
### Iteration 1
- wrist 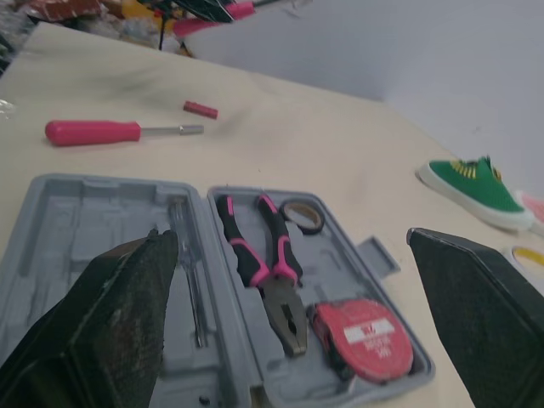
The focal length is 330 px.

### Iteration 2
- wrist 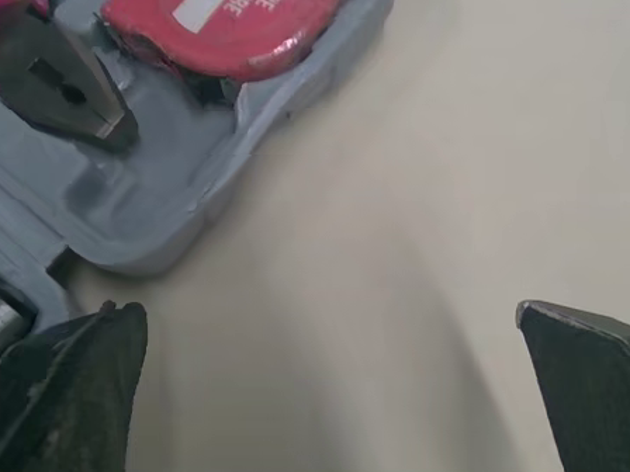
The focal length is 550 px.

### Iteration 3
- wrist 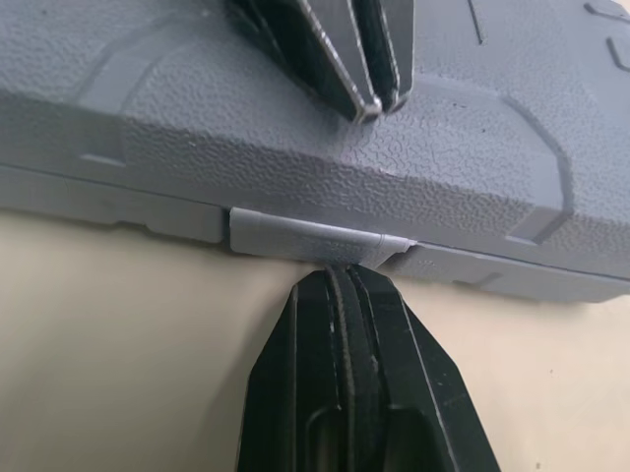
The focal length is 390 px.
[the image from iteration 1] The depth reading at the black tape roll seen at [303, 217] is 322 millimetres.
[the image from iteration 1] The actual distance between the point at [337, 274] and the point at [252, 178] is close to 153 millimetres.
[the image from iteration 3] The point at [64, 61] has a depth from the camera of 63 millimetres.
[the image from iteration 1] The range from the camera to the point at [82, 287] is 62 millimetres.
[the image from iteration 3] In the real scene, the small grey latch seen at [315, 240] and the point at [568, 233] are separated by 52 millimetres, point to point.
